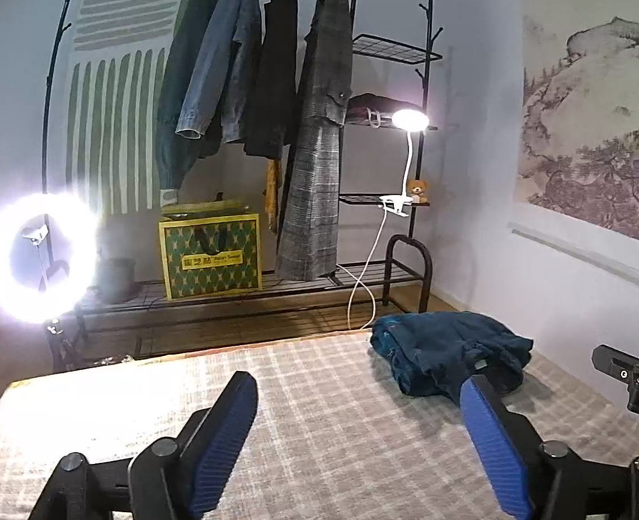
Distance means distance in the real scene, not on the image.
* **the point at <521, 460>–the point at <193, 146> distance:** 101.5 cm
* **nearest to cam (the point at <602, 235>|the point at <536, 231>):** the point at <602, 235>
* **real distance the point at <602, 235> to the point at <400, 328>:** 87.6 cm
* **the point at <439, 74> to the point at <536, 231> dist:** 100.6 cm
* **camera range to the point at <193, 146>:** 90.9 cm
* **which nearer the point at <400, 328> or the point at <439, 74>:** the point at <400, 328>
